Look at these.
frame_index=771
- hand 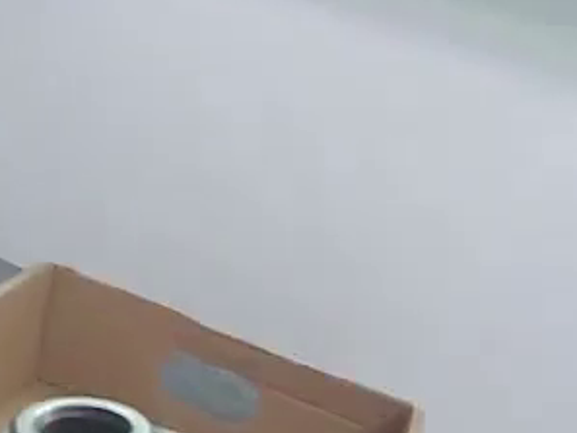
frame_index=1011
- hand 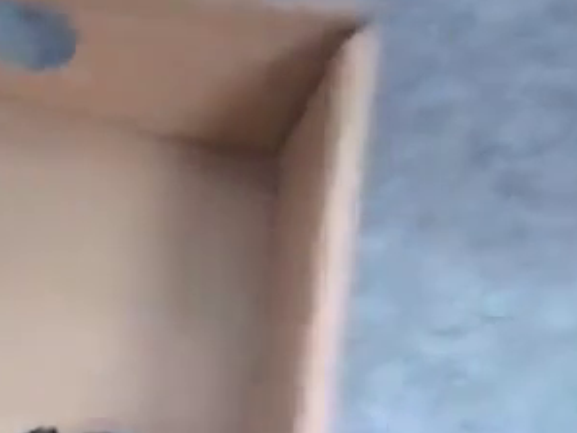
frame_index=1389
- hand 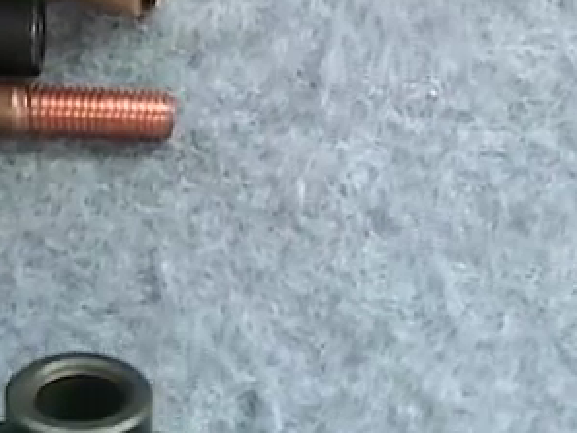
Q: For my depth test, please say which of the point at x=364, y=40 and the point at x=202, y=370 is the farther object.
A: point at x=364, y=40
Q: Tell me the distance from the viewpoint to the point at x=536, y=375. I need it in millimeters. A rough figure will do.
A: 169
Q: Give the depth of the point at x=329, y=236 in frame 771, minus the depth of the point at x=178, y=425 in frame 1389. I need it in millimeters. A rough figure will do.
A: 322
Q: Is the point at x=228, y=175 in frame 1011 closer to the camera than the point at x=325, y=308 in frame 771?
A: yep
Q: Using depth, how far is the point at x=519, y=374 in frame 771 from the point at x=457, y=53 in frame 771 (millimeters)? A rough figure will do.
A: 164
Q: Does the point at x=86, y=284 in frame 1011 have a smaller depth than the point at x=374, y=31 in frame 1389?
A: nope
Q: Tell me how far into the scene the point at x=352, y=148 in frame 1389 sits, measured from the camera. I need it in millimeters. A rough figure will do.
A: 175
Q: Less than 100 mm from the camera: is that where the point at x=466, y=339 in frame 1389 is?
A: nope
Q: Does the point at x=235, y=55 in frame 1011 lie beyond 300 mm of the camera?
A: nope
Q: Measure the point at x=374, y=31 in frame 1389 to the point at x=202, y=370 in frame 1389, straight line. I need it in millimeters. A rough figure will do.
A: 76
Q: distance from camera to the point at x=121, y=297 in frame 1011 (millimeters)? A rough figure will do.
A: 241
